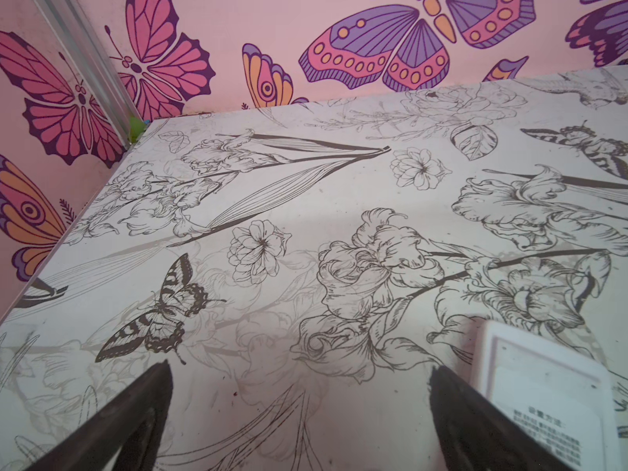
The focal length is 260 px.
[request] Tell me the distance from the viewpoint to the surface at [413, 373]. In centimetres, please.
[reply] 16
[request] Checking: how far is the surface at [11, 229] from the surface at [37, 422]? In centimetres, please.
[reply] 22
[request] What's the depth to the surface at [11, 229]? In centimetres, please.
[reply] 26
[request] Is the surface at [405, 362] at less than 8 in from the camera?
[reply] yes
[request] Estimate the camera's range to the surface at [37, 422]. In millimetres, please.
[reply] 153
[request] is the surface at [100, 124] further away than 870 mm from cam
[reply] no
